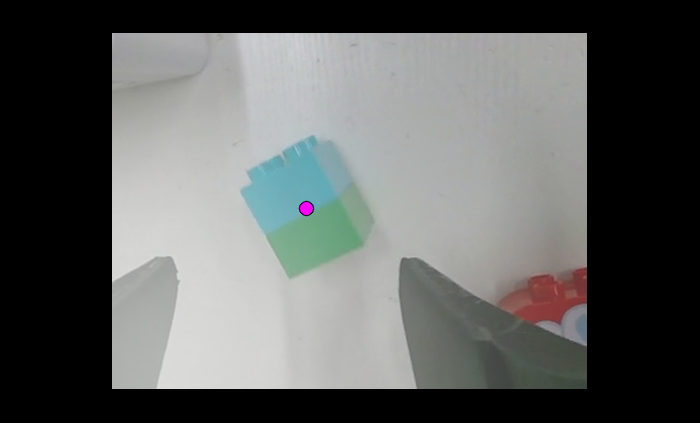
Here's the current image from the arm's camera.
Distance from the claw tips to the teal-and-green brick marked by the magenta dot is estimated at 3 cm.
